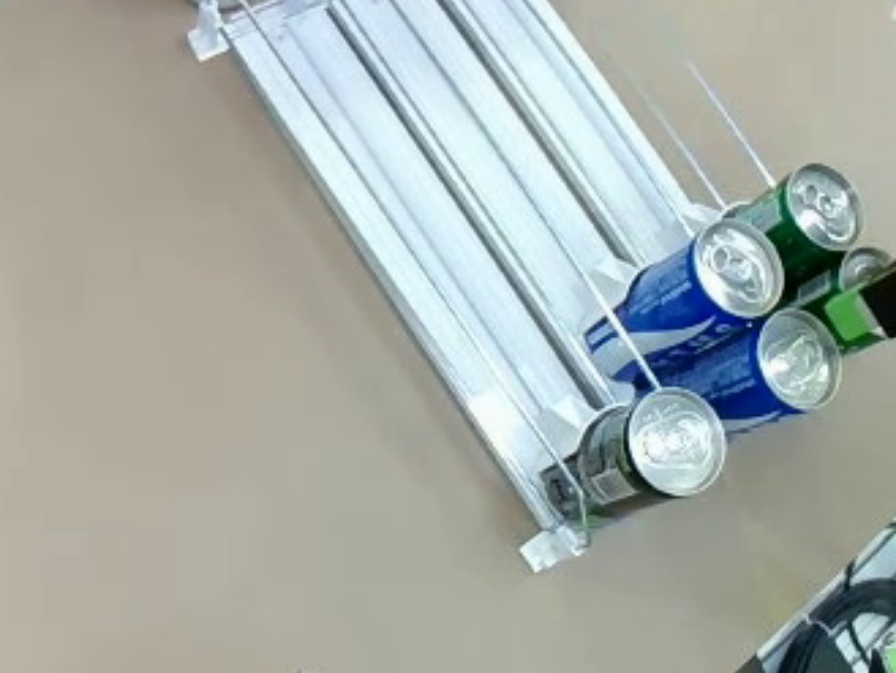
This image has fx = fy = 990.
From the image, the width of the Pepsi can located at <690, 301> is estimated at 5 centimeters.
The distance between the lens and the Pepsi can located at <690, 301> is 48 centimeters.
